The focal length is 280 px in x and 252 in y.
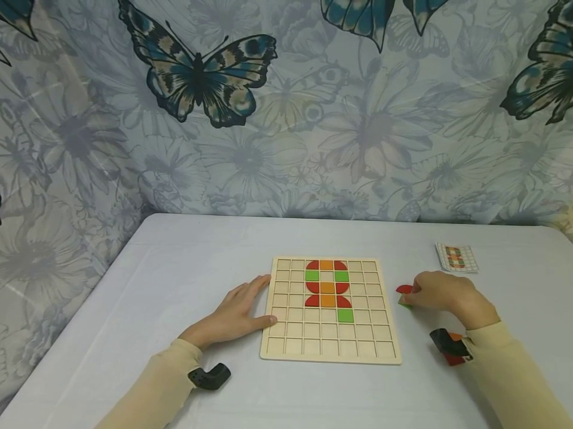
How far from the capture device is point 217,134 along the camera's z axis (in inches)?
21.36

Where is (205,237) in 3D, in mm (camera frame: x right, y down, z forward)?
(-191, 59, 667)

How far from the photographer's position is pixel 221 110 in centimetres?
50.9

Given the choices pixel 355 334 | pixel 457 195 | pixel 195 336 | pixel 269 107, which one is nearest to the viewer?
pixel 195 336

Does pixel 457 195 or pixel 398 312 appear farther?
pixel 457 195

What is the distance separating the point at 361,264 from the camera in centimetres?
57.5

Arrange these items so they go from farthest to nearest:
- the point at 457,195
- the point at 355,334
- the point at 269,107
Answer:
the point at 457,195 > the point at 269,107 > the point at 355,334

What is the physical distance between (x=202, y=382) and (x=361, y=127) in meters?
0.53

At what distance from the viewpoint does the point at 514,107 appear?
1.503 feet

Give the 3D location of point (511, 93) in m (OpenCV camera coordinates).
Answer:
(0.365, -0.219, 0.439)

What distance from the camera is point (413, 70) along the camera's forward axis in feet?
1.44

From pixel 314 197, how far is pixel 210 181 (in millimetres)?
249

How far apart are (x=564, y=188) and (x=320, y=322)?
624mm

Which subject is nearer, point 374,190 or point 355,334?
point 355,334

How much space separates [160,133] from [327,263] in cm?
44.3

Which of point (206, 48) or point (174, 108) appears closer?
point (206, 48)

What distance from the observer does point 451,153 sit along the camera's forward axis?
519mm

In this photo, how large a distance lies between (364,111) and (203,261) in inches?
18.19

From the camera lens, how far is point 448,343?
0.40 metres

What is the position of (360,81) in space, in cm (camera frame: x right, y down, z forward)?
(12.4, -24.8, 46.3)

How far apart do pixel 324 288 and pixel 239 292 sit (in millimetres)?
160

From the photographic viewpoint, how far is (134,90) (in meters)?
0.51

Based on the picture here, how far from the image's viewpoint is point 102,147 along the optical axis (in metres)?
0.60
